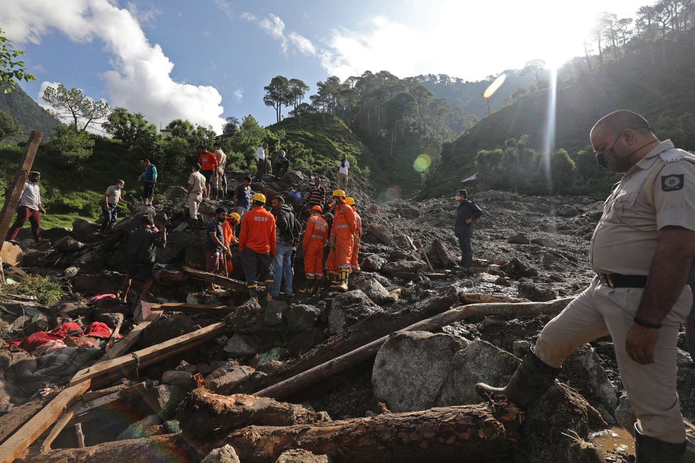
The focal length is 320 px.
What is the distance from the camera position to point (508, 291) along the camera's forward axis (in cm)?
647

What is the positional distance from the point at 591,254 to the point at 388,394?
81.0 inches

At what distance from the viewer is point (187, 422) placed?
2381 mm

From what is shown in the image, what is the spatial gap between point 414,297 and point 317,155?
45.9 m

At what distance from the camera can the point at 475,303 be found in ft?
14.1

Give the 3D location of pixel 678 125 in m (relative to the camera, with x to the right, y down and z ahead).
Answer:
(28.87, -9.27, 28.30)

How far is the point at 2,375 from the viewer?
3.86 meters

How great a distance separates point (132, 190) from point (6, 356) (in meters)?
26.0

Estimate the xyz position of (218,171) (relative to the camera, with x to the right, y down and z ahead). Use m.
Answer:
(-5.13, -2.40, 12.87)

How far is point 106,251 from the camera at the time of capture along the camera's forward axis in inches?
376

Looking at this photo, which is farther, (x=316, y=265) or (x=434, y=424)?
(x=316, y=265)

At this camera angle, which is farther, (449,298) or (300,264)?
(300,264)

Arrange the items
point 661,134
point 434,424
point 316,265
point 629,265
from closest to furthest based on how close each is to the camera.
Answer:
point 629,265 < point 434,424 < point 316,265 < point 661,134

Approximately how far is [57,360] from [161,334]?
118 centimetres

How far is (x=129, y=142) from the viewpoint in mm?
29562

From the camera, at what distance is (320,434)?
219 cm

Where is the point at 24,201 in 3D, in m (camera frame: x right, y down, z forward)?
(-8.17, -0.75, 8.20)

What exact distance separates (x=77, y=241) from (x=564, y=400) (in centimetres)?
1195

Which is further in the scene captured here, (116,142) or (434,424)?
(116,142)

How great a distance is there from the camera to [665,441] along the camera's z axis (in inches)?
65.0

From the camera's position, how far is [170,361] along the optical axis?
14.9 ft

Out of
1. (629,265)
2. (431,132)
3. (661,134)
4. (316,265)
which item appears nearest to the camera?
(629,265)

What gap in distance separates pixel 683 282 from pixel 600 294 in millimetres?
366
